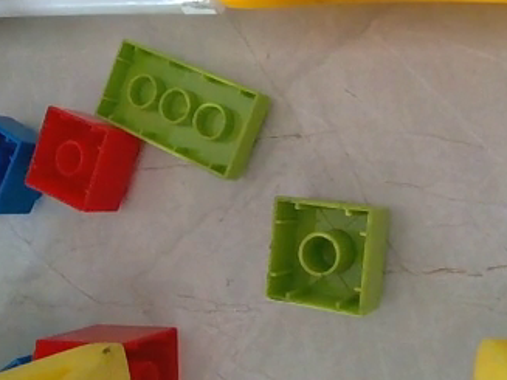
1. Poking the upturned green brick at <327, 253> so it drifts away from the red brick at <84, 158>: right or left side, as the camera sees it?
left
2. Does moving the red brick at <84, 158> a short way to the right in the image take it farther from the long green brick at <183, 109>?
no
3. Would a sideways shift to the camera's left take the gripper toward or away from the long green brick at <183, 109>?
toward
